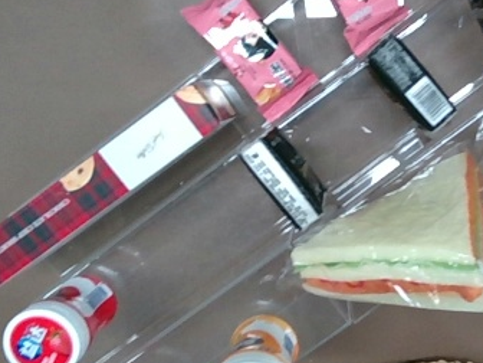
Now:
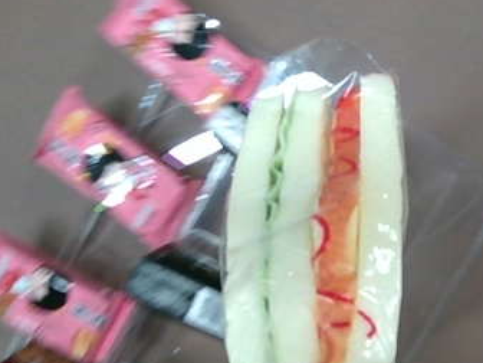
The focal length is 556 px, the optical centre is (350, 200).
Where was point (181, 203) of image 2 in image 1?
[388, 19]
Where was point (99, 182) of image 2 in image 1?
out of view
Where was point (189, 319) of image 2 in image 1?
[406, 94]
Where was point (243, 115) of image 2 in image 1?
out of view
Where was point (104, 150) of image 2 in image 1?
out of view
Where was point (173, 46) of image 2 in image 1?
out of view
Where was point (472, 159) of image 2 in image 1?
out of view
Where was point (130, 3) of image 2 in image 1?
out of view
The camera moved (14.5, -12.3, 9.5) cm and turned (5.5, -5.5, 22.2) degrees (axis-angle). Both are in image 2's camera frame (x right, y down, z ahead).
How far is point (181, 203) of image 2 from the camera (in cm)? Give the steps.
In image 1: (388, 19)
Lens distortion: small
Without the rotation = (388, 19) rotated by (-5.5, 5.5, -22.2) degrees = (379, 63)
Disparity in x = 379 - 181 = 198 px
Pixels from centre = 379 - 350 = 29 px
Depth = (focal length * move right - pixels from centre * move ahead) / disparity = (556 * 14.5 - 29 * 9.5) / 198 = (8062 - 275.5) / 198 = 7786.5 / 198 = 39.3 cm
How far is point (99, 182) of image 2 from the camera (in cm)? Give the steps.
In image 1: out of view, so can't triangulate
Estimated depth ≈ 38.2 cm
